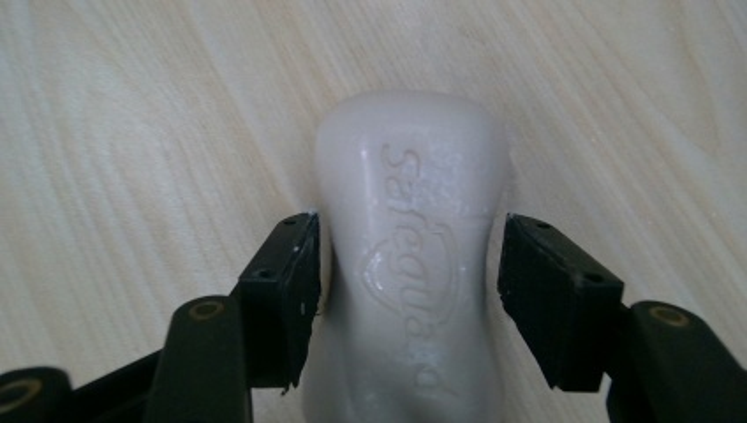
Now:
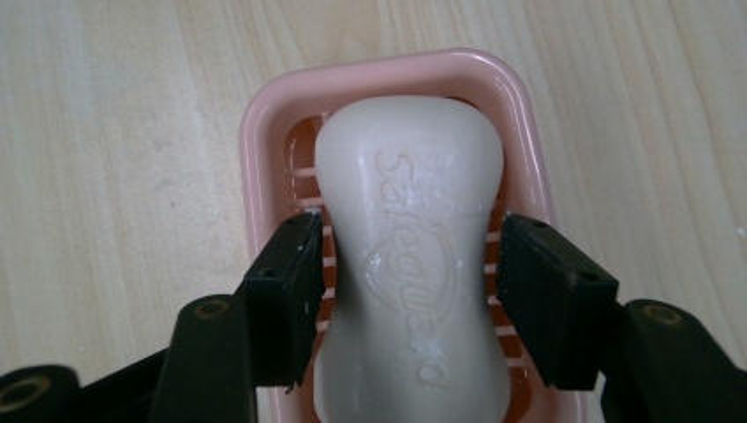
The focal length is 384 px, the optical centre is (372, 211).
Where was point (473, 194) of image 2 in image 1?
moved
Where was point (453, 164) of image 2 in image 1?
moved
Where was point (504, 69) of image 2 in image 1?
out of view
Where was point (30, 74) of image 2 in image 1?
out of view
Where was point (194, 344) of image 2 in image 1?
on the gripper
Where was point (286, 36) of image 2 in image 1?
out of view
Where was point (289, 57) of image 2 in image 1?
out of view
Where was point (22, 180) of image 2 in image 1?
out of view
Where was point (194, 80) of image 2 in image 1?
out of view
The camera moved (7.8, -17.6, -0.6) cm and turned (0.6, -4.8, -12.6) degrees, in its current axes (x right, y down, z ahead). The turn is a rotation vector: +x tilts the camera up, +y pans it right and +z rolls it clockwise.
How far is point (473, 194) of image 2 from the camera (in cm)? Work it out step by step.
Match in image 1: it moved, so can't triangulate
Depth by eye ≈ 7.7 cm
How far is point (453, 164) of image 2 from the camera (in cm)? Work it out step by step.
Match in image 1: it moved, so can't triangulate
Depth by eye ≈ 7.6 cm
